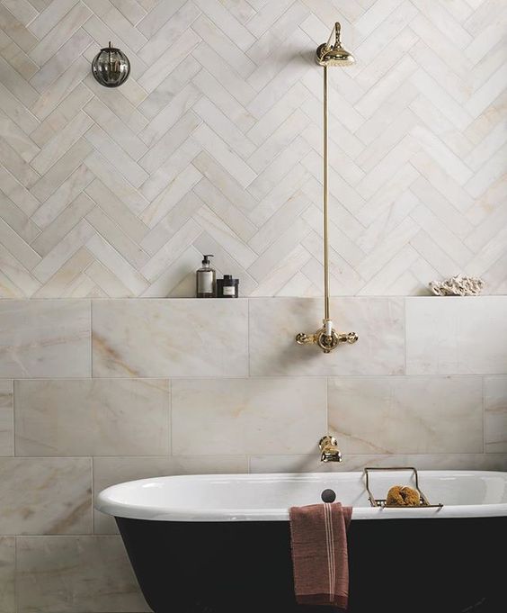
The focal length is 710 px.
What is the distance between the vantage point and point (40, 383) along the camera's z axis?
113 inches

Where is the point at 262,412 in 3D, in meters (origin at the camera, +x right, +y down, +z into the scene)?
(0.04, 0.44, 2.90)

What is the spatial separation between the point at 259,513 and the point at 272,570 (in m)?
0.20

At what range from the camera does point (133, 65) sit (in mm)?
2945

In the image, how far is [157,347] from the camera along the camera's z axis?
288cm

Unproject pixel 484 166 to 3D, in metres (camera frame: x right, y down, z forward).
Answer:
(0.98, -0.59, 3.00)

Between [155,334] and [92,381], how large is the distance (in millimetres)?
324

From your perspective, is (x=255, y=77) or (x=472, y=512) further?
(x=255, y=77)

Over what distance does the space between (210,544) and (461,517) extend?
0.80 metres

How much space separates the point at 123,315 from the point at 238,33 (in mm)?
1266

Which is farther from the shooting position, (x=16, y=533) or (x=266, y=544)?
(x=16, y=533)

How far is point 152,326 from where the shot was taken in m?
2.88

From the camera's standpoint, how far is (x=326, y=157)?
112 inches

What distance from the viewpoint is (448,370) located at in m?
2.93

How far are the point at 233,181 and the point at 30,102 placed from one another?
91 centimetres

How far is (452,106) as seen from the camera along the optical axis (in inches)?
118

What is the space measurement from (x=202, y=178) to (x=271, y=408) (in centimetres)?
100

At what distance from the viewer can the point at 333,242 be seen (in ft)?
9.74

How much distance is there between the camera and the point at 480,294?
9.76ft

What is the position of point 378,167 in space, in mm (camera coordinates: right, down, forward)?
(529, -584, 2973)
